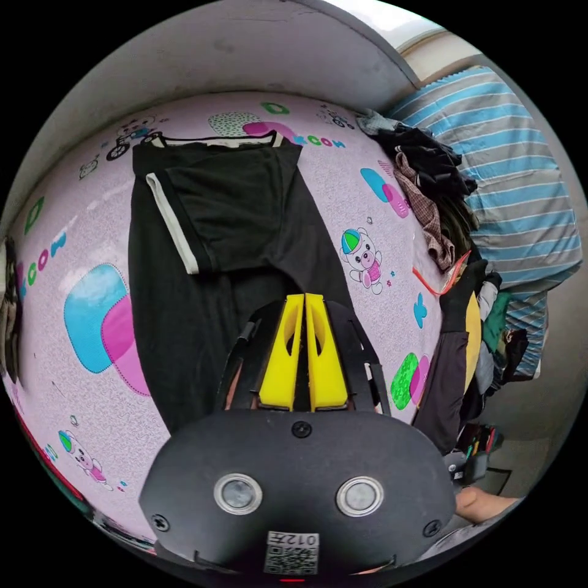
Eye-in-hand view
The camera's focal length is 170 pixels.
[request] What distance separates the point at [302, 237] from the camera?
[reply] About 27.5cm from the camera.
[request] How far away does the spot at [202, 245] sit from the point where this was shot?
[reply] The spot at [202, 245] sits about 20.3cm away.
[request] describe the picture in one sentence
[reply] A fisheye view shows a gripper with yellow fingers over a black garment with white trim, laid on a pink cartoon-print surface, with piles of clothes and a blue and grey striped pillow-like item to the right.
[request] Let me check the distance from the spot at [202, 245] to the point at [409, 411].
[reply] It's about 65.4cm.
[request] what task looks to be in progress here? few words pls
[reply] folding clothes
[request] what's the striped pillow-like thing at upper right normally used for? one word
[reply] sleeping
